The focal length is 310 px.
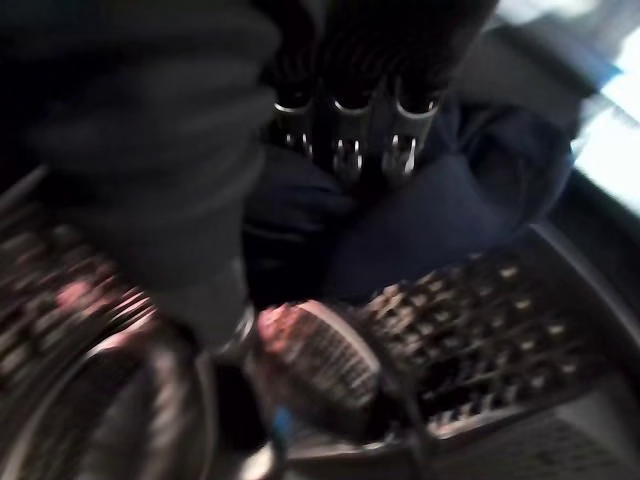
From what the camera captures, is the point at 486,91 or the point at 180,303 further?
the point at 486,91

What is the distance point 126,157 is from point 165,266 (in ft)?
0.105

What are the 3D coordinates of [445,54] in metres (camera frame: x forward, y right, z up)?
(0.068, 0.030, 0.043)

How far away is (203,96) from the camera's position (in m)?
0.051

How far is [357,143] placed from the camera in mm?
108

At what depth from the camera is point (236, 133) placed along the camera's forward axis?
6.0cm

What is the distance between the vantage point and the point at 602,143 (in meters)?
0.160

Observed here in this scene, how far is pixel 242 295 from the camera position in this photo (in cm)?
10.4

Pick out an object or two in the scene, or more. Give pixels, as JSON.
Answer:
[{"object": "dark blue garment", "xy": [440, 214]}, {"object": "perforated metal drum wall", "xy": [480, 320]}]

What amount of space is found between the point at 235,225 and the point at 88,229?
1.23 inches

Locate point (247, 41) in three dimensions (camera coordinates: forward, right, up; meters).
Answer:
(0.049, -0.009, 0.033)

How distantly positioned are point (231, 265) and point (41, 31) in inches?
2.41

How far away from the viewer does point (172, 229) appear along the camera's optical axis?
0.225ft

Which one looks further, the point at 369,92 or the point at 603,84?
the point at 603,84

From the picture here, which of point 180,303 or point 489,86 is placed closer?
point 180,303

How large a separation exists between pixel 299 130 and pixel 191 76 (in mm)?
60

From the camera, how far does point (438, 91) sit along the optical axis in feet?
0.283

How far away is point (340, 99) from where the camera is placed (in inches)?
3.56
